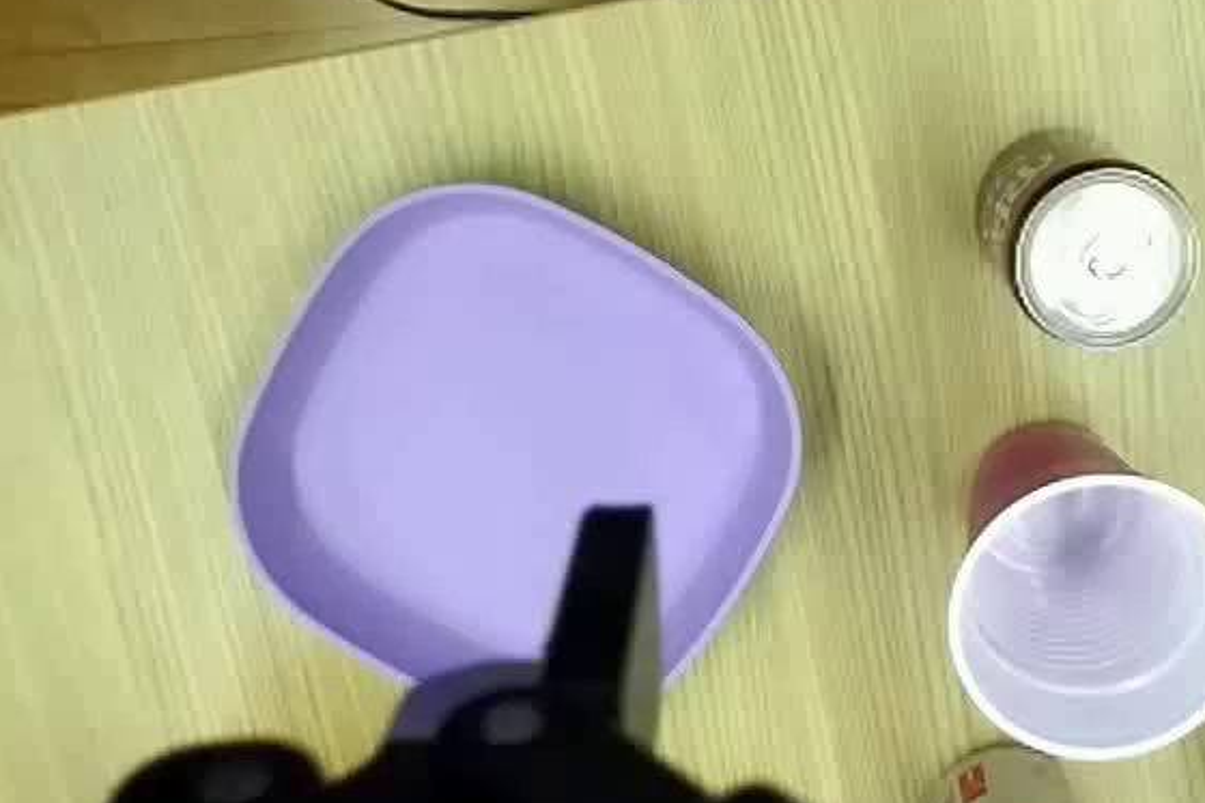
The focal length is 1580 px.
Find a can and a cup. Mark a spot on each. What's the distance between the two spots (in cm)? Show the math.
Can: at (1083, 220), depth ~ 45.6 cm
Cup: at (1102, 612), depth ~ 54.9 cm
Offset across the image ~ 12.8 cm
Depth offset = 54.9 - 45.6 = 9.3 cm
Total distance = sqrt(offset across the image**2 + depth offset**2) = sqrt(12.8**2 + 9.3**2) = 15.8 cm
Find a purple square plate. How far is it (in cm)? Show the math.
Position in the image: (519, 382)
Opposite edges: (293, 327), (737, 594)
Apparent span = sqrt((737 - 293)**2 + (594 - 327)**2) = 518 px
Real span ~ 18.6 cm
Depth = focal length * real span / apparent span = 1580 * 18.6 / 518 = 56.7 cm
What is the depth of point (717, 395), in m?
0.579
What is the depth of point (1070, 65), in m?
0.550
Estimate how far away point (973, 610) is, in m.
0.524
